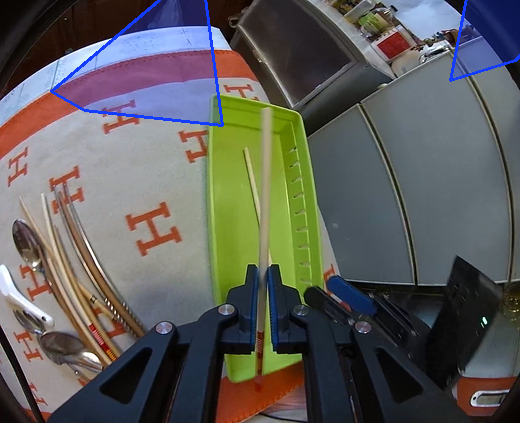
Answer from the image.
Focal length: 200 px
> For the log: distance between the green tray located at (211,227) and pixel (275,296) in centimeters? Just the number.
10.6
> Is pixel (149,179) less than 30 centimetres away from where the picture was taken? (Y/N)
Y
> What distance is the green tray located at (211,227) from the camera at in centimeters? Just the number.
17.8
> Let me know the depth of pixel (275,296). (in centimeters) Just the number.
8.9
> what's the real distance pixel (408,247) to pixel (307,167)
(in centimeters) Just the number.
45.4
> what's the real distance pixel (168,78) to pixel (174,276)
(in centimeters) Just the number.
25.9
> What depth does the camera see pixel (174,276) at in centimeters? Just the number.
18.5
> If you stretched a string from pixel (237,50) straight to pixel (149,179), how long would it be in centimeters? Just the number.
93.4
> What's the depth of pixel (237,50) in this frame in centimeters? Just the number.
69.9
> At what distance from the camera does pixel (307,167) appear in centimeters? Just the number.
22.2
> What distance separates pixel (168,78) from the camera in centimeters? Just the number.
20.5
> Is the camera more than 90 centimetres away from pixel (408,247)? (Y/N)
N
